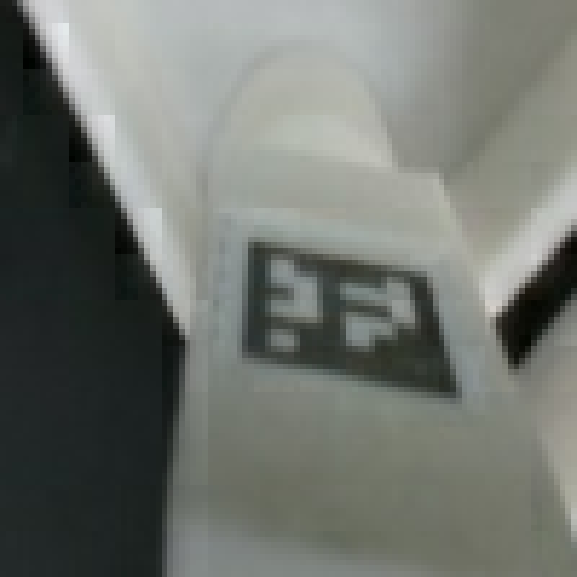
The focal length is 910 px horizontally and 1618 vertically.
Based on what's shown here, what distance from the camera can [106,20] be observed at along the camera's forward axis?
0.491 feet

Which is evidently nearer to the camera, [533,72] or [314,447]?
[314,447]

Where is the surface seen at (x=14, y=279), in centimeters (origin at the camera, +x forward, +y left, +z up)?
(16.1, 4.9, 0.1)

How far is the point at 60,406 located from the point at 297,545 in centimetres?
10.3

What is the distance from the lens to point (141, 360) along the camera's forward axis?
165mm

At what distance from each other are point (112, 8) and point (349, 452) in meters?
0.085

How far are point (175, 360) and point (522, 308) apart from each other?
6.2 cm

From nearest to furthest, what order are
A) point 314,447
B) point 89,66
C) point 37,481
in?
point 314,447 → point 89,66 → point 37,481

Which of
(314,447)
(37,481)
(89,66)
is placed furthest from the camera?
(37,481)

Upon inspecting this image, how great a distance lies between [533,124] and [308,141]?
0.039m

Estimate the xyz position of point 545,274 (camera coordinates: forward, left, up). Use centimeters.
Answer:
(16.3, -4.6, 0.2)

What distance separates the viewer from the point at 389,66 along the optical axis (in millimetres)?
155

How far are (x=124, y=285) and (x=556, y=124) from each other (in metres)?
0.076

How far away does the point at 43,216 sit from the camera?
15.9cm

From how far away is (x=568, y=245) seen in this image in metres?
0.163

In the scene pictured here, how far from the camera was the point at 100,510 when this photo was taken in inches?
6.72

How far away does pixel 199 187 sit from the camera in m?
0.157

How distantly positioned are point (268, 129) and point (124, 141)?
2.4 centimetres

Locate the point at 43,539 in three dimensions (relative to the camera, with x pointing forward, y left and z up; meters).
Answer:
(0.171, 0.046, -0.026)

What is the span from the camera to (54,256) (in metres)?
0.160

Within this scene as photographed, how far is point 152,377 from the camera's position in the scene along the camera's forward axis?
166mm

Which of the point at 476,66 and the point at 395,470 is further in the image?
the point at 476,66

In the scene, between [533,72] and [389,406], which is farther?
[533,72]
